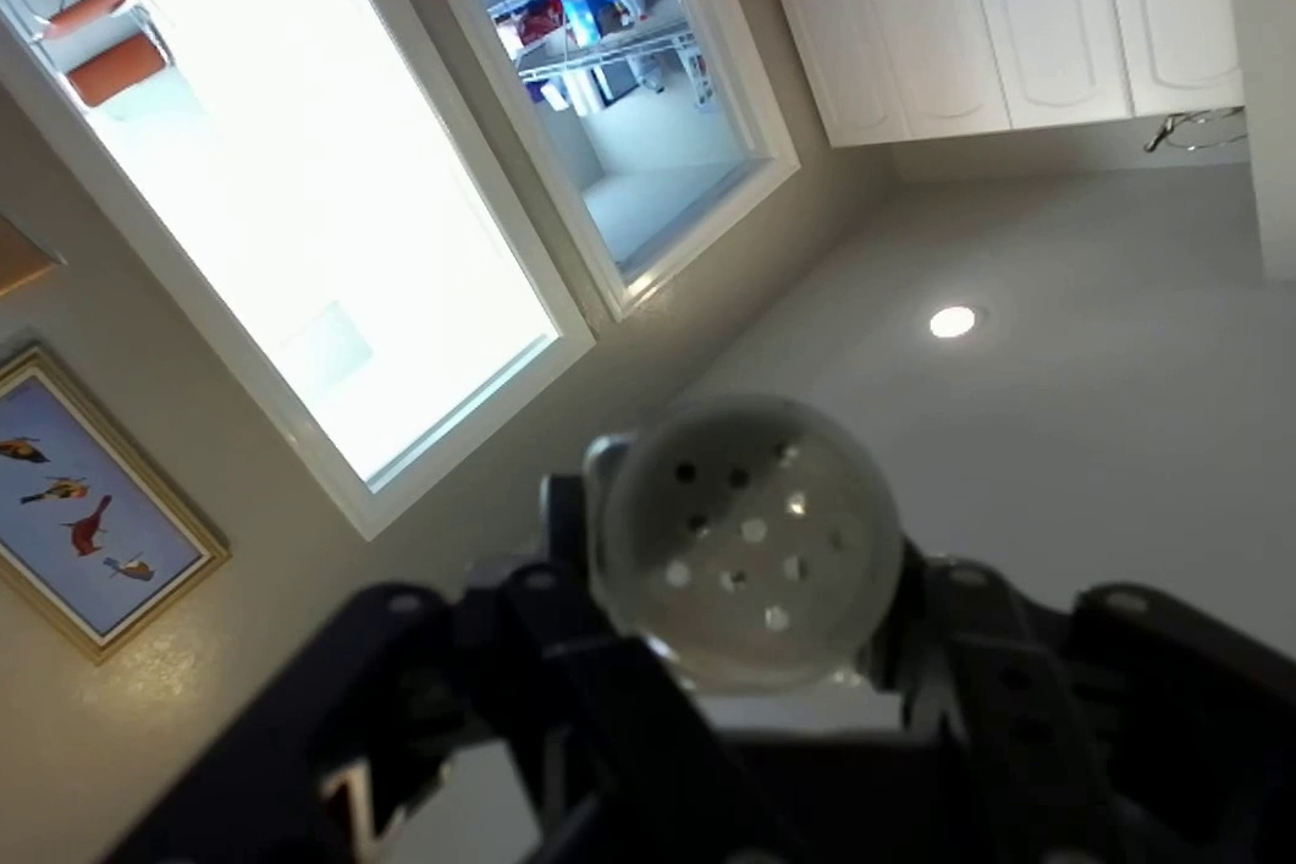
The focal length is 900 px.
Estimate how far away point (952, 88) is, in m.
2.743
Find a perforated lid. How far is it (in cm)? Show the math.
Position in the image: (749, 548)
Edges: (595, 551), (901, 536)
Span in the image = √((901 − 595)² + (551 − 536)²) = 306 px
Actual span ≈ 4.6 cm
Depth = focal length × actual span ÷ span in the image = 900 × 4.6 ÷ 306 = 13.5 cm
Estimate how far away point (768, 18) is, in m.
2.975
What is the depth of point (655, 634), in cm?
13.6
